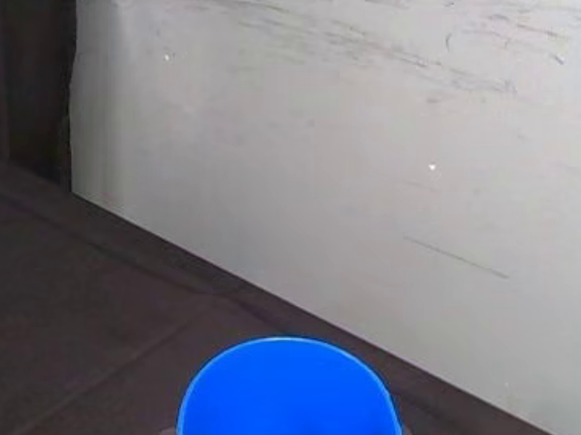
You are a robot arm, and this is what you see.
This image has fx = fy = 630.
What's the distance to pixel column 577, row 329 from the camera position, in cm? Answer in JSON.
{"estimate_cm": 63}
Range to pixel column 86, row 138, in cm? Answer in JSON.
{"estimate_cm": 102}
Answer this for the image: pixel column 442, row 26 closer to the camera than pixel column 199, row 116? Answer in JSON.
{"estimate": true}
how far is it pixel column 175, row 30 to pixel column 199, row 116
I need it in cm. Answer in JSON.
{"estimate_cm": 11}
